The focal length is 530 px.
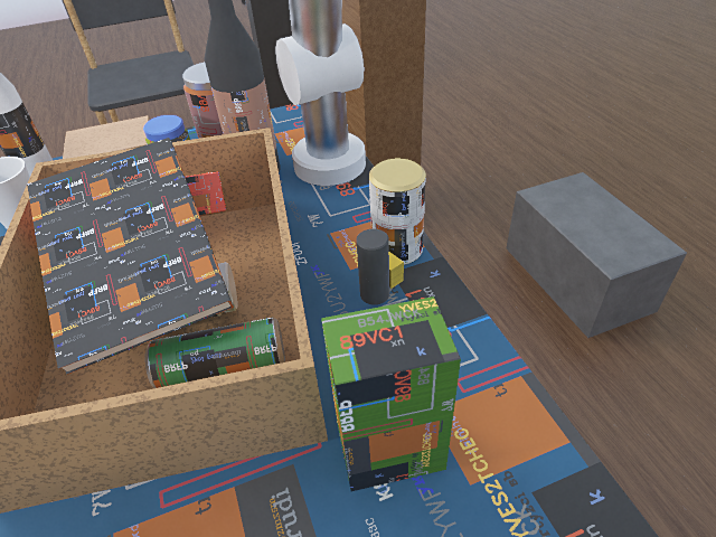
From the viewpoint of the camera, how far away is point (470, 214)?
2.178 metres

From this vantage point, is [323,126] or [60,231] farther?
[323,126]

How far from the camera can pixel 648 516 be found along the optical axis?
1294 mm

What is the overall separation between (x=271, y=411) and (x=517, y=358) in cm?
26.9

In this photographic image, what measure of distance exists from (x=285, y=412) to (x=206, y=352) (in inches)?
4.64

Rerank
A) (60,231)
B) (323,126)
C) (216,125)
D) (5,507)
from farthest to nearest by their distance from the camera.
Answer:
(216,125)
(323,126)
(60,231)
(5,507)

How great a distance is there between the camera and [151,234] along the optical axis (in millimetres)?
545

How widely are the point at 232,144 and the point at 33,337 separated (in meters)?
0.329

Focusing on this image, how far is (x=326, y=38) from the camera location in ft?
2.225

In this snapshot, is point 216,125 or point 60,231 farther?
point 216,125

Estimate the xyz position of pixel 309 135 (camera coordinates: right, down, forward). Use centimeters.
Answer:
(-7.2, -19.7, 78.8)

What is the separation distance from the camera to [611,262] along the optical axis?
155.1 centimetres

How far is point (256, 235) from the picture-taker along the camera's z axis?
733mm

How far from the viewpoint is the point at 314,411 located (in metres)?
0.469

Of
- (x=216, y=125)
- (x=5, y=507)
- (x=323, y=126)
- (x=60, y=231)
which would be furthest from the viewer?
(x=216, y=125)

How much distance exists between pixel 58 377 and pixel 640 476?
1.380 meters

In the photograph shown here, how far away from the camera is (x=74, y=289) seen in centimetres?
51.4

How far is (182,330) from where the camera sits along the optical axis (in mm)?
615

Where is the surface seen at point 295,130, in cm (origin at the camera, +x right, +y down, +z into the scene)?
(-11.1, -24.6, 94.4)

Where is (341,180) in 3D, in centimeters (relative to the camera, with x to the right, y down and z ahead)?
(-2.5, -13.4, 80.7)

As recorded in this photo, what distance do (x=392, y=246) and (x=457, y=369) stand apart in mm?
296

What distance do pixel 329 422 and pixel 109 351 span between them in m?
0.217
